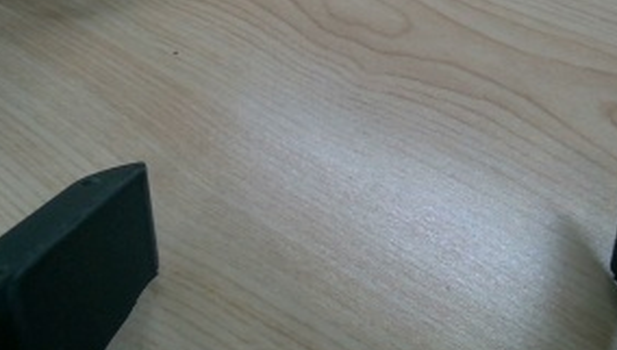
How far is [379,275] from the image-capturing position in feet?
0.32

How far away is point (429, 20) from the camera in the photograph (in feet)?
0.40

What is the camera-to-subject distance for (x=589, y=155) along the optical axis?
4.11 inches

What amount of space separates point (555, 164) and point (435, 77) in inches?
1.38

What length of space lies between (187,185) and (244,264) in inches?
0.91

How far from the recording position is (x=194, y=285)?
0.10 metres

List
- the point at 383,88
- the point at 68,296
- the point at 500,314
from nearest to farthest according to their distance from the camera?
the point at 68,296, the point at 500,314, the point at 383,88

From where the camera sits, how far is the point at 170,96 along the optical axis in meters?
0.12

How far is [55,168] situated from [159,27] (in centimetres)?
4.5

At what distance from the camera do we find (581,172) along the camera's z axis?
103mm

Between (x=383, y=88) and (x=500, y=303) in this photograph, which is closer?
(x=500, y=303)

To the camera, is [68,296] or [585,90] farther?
[585,90]

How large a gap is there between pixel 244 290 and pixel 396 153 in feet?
0.15

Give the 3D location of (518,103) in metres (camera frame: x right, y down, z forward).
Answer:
(0.051, -0.017, 0.111)

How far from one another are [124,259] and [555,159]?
91 mm

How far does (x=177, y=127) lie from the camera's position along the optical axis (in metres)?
0.12

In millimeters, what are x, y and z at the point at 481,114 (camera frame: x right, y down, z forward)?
(42, -15, 111)

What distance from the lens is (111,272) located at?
7.3cm

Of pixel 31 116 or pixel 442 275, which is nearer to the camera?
pixel 442 275

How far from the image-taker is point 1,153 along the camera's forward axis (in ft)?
0.39

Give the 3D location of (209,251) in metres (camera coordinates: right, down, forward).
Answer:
(-0.021, 0.016, 0.103)

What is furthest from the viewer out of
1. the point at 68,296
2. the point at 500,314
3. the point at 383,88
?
the point at 383,88

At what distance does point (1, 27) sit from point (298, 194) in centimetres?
9.8
